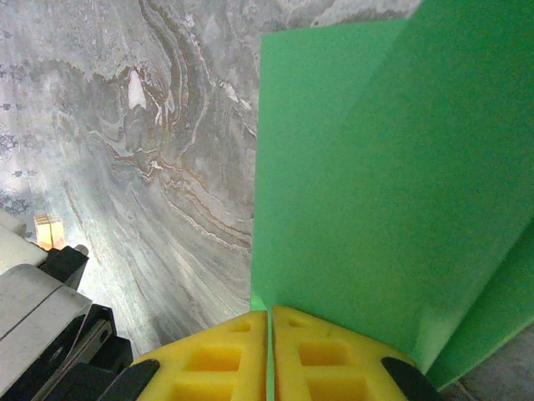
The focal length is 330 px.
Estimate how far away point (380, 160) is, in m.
0.063
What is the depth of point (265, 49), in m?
0.084
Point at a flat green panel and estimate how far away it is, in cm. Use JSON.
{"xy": [375, 184], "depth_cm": 6.4}
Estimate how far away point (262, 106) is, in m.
0.087
